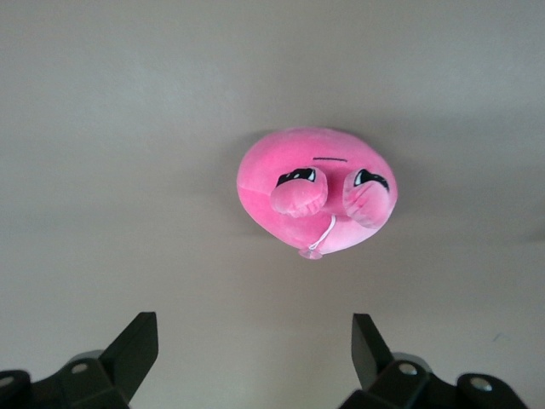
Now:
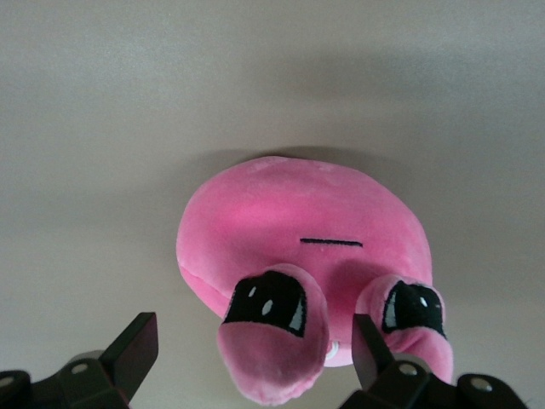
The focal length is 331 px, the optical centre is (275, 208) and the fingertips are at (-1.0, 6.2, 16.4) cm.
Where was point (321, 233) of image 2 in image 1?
[324, 155]
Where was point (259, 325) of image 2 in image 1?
[293, 180]
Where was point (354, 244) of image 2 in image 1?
[342, 160]
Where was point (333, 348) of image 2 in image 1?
[332, 221]
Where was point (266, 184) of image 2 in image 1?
[293, 135]
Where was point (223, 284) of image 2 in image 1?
[269, 188]
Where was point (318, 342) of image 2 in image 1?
[321, 186]
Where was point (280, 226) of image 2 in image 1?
[302, 152]
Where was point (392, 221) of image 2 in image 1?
[364, 153]
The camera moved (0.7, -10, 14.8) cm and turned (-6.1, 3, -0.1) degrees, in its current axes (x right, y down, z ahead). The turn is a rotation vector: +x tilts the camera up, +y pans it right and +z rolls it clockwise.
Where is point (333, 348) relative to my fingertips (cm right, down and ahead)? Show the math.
Match in image 1: (332, 221)
Lens distortion: small
With the camera's turn undone = (332, 221) rotated by (6.1, -3, 0.1) degrees = (314, 186)
Disparity in y = 186 - 348 = -162 px
Pixels from centre = 186 - 208 = -22 px
Depth = (focal length × move down - pixels from centre × move ahead) / disparity = (331 × (-10) - (-22) × 14.8) / (-162) = (-3310 - (-325.6)) / (-162) = -2984.4 / (-162) = 18.4 cm
Right of the camera = (x - centre x) × depth / focal length = (333 - 275) × 18.4 / 331 = 3.2 cm
Down from the camera = (y - centre y) × depth / focal length = (348 - 208) × 18.4 / 331 = 7.8 cm
Offset = (right, down, depth) - fingertips = (3.2, 7.8, 18.4) - (-1.0, 6.2, 16.4) = (4.2, 1.6, 2.0) cm
Between the fingers? no
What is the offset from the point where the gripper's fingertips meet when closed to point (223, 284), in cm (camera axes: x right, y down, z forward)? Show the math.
Match in image 1: (269, 188)
Lens distortion: small
With the camera's turn undone = (269, 188) rotated by (6.1, -3, 0.1) degrees = (252, 152)
Disparity in y = 152 - 284 = -132 px
Pixels from centre = 152 - 208 = -56 px
Depth = (focal length × move down - pixels from centre × move ahead) / disparity = (331 × (-10) - (-56) × 14.8) / (-132) = (-3310 - (-828.8)) / (-132) = -2481.2 / (-132) = 18.8 cm
Right of the camera = (x - centre x) × depth / focal length = (223 - 275) × 18.8 / 331 = -3.0 cm
Down from the camera = (y - centre y) × depth / focal length = (284 - 208) × 18.8 / 331 = 4.3 cm
Offset = (right, down, depth) - fingertips = (-3.0, 4.3, 18.8) - (-1.0, 6.2, 16.4) = (-2.0, -1.9, 2.4) cm
Between the fingers? no
